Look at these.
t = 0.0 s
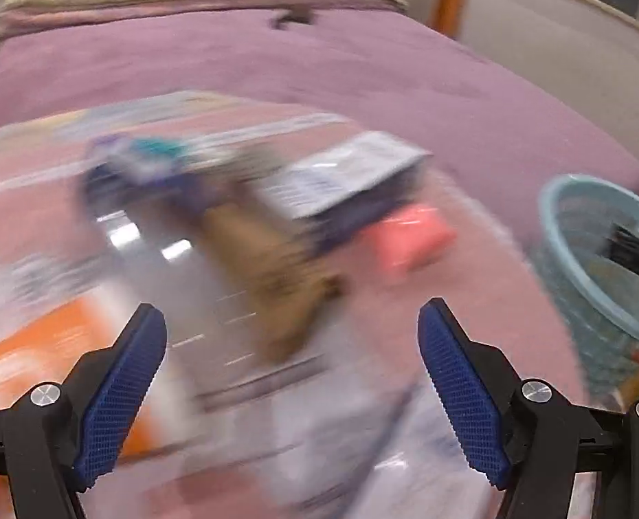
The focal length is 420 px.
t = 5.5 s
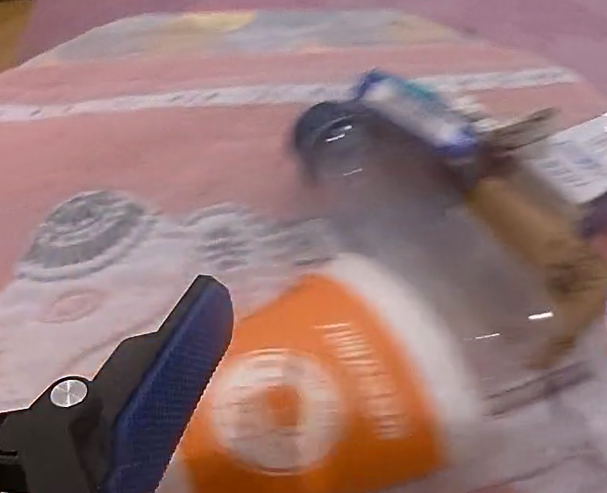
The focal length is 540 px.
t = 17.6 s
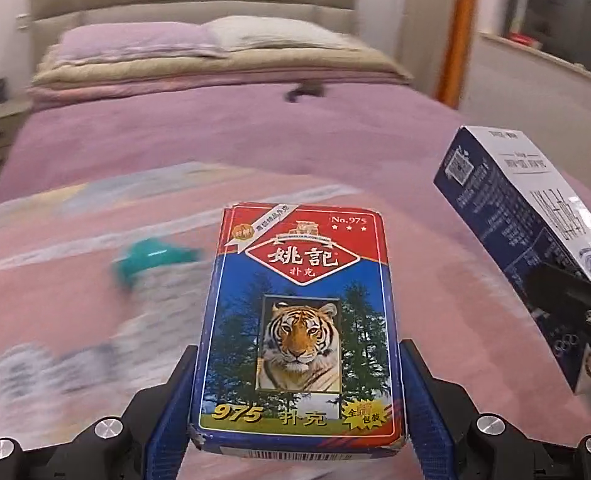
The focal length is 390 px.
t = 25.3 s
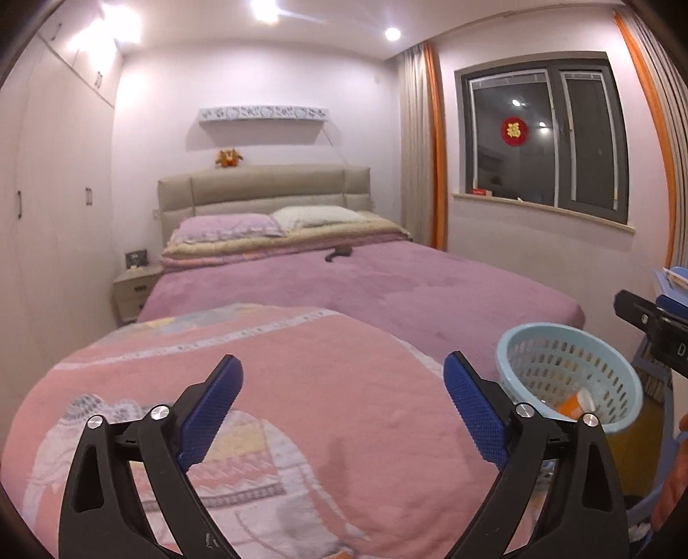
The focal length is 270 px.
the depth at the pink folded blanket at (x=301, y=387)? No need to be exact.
24 cm
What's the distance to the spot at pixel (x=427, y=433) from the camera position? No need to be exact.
19 cm
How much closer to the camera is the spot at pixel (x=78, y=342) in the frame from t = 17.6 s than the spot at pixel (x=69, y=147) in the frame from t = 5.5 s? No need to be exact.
7 cm
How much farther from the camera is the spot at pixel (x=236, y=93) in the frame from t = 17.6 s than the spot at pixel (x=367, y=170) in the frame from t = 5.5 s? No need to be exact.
109 cm
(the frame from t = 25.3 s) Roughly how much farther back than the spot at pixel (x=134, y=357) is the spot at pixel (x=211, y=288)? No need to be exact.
78 cm
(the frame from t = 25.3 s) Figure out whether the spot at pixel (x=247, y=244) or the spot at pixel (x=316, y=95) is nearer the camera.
the spot at pixel (x=247, y=244)
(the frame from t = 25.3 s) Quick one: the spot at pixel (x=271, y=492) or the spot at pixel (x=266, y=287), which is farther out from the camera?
the spot at pixel (x=266, y=287)
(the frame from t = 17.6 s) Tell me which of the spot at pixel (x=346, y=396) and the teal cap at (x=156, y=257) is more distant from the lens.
the teal cap at (x=156, y=257)
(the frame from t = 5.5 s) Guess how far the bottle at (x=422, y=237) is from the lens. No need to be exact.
22 cm
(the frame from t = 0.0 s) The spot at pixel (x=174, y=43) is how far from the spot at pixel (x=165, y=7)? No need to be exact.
35 cm
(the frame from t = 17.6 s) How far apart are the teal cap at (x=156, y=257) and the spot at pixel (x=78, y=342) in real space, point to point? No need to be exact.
8 cm
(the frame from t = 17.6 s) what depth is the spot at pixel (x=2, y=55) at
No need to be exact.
148 cm
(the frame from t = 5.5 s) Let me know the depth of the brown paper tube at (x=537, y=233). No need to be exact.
22 cm
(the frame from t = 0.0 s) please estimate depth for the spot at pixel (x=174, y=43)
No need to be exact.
102 cm
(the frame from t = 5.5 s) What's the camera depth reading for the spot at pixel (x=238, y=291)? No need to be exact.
25 cm
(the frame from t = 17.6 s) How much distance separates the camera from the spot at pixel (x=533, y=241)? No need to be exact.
14 cm
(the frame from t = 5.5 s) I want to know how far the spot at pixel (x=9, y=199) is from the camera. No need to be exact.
25 cm
